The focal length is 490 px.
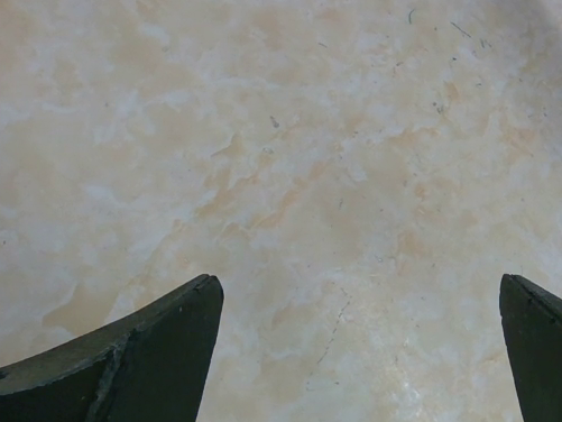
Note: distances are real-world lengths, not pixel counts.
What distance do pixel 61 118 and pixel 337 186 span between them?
197 millimetres

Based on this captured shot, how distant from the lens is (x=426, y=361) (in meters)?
0.347

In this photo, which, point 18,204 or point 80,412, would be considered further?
point 18,204

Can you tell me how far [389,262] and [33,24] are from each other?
0.308 m

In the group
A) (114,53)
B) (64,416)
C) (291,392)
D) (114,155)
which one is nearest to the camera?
(64,416)

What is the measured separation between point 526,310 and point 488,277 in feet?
0.944

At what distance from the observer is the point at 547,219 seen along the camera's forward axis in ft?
1.349

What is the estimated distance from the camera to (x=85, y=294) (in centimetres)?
32.1

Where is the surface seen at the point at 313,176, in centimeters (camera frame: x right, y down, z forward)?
(2.6, -2.6, 37.8)

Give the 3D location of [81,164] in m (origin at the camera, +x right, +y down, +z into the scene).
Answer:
(-0.130, -0.031, 0.347)

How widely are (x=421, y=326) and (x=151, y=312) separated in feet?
0.925

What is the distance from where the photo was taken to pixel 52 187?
339 millimetres

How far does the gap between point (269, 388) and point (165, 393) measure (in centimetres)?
22.4

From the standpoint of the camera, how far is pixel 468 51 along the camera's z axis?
45.5cm

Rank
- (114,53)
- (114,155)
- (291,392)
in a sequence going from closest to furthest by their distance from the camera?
(291,392) < (114,155) < (114,53)

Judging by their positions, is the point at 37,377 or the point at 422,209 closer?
the point at 37,377

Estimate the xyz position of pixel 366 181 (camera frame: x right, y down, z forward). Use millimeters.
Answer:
(69, -24, 386)

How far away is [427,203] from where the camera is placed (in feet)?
1.282

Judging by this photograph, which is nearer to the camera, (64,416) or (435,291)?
(64,416)

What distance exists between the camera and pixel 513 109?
1.458 ft

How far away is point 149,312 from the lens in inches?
4.59

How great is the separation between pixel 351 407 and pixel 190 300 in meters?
0.241

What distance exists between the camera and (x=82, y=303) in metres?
0.319
